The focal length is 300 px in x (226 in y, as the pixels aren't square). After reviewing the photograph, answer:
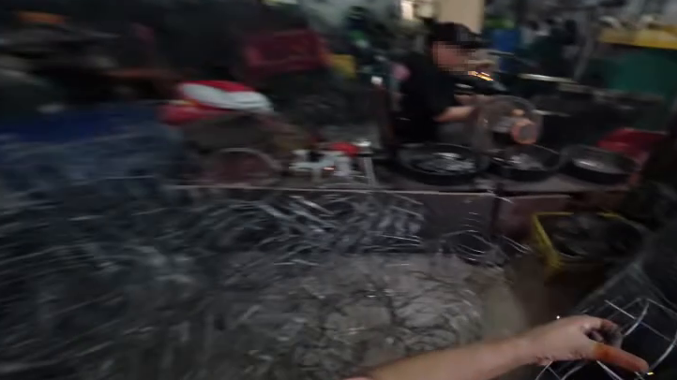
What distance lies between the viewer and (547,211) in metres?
1.121

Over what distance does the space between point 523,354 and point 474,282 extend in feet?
2.655

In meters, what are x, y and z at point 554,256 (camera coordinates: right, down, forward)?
(0.788, 0.331, 0.906)

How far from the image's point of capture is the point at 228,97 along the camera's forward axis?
213.0 centimetres

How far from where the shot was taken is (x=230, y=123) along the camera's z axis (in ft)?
5.836

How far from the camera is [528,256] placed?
1.005 meters

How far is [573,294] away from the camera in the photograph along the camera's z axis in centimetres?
92.7

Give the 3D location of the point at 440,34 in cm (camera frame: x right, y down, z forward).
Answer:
(44.9, -92.2, 135.6)

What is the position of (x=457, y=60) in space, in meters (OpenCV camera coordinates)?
(0.558, -0.832, 1.415)

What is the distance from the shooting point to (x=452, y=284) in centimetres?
96.3

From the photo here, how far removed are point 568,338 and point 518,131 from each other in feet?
2.767

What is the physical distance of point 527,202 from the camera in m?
1.109

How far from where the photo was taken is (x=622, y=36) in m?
0.973

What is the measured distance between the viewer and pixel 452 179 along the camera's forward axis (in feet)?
4.205
